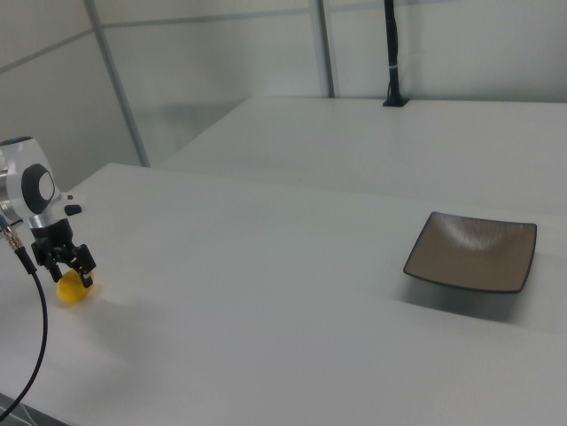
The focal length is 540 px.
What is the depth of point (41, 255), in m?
1.21
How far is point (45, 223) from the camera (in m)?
1.10
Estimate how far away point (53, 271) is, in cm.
122.2
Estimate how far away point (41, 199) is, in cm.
100.0
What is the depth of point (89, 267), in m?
1.16
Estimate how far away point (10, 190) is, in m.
0.97
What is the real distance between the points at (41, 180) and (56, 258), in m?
0.24
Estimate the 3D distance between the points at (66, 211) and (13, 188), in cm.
15.6
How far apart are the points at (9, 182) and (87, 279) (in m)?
0.30
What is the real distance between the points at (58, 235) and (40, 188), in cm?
16.0
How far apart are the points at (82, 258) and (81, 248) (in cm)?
2.3
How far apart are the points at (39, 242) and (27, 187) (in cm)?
19.4
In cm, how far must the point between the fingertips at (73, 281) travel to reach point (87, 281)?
5.6
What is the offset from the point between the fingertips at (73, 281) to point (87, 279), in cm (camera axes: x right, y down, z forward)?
4.4, -1.1, -3.9
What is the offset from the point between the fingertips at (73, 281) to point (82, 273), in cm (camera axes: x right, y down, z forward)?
3.7, -2.3, -4.4
